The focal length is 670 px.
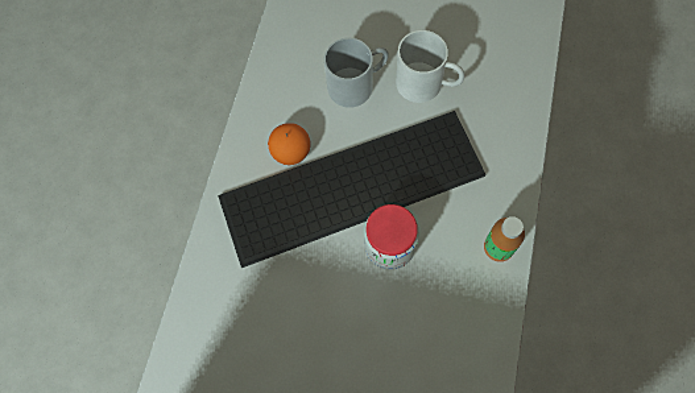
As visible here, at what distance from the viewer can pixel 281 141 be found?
3.648 feet

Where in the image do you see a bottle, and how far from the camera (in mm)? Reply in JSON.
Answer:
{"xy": [504, 239], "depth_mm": 1012}

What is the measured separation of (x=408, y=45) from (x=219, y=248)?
1.537 ft

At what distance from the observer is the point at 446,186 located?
3.708ft

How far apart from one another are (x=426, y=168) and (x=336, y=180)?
0.504ft

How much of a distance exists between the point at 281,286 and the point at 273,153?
0.715ft

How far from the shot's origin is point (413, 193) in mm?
1125

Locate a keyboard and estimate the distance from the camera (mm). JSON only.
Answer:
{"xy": [348, 187], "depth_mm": 1132}

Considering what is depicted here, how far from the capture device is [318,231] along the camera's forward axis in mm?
1112

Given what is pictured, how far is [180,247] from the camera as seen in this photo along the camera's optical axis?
201.0 centimetres

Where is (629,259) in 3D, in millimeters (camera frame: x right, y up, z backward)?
(826, -183, -1952)

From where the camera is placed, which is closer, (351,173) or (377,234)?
(377,234)

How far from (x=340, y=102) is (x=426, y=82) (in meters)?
0.159

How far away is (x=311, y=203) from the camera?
44.41 inches

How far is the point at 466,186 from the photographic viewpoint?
1144 millimetres

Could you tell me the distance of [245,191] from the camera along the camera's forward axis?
3.736 ft

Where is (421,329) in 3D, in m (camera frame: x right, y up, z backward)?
(0.117, -0.208, -1.069)

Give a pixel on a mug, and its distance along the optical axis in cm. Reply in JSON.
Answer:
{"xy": [423, 57], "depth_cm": 120.1}
